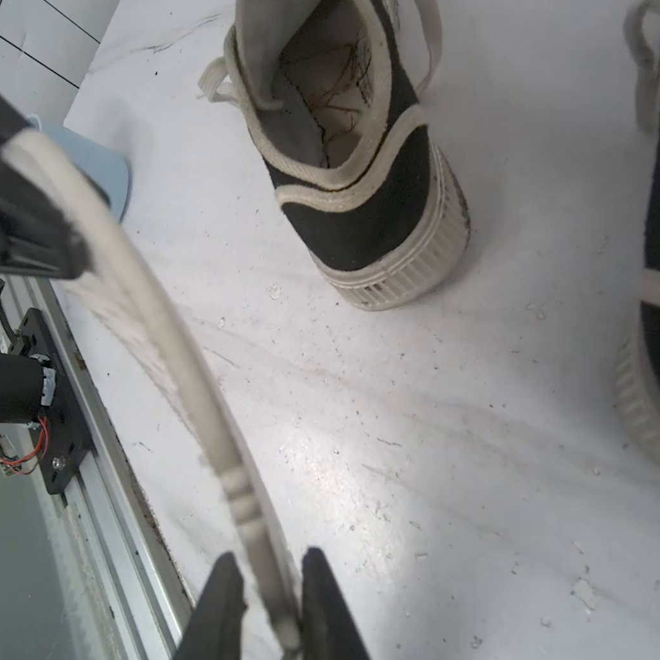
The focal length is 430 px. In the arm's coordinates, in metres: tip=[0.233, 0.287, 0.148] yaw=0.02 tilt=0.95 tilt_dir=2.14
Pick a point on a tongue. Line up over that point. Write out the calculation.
Tongue: pixel (277, 4)
Spot straight below the gripper: (436, 525)
Offset right in the picture ≈ -0.026 m
Offset up in the picture ≈ 0.221 m
Picture right, in the arm's axes = (cos(yaw), sin(yaw)) = (cos(0.02), sin(0.02)) = (1.000, 0.020)
Picture up, in the arm's axes = (-sin(yaw), cos(yaw)) = (-0.020, 1.000)
Move = offset right × picture right + offset up × picture up = -0.026 × (1.000, 0.020) + 0.221 × (-0.020, 1.000) = (-0.030, 0.220) m
New position = tip + move = (0.233, 0.287) + (-0.030, 0.220) = (0.203, 0.507) m
Distance to move = √((-0.030)² + 0.220²) = 0.222 m
Lined up before moving (within 0.02 m)? 0.222 ≥ 0.02, so no
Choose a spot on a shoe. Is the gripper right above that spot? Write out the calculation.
Shoe: pixel (320, 84)
Spot straight below the gripper: (436, 525)
Offset right in the picture ≈ -0.028 m
Offset up in the picture ≈ 0.213 m
Picture right, in the arm's axes = (cos(yaw), sin(yaw)) = (cos(0.02), sin(0.02)) = (1.000, 0.020)
Picture up, in the arm's axes = (-sin(yaw), cos(yaw)) = (-0.020, 1.000)
Move = offset right × picture right + offset up × picture up = -0.028 × (1.000, 0.020) + 0.213 × (-0.020, 1.000) = (-0.032, 0.212) m
New position = tip + move = (0.233, 0.287) + (-0.032, 0.212) = (0.201, 0.499) m
Distance to move = √((-0.032)² + 0.212²) = 0.214 m
Lined up (within 0.02 m)? 0.214 ≥ 0.02, so no
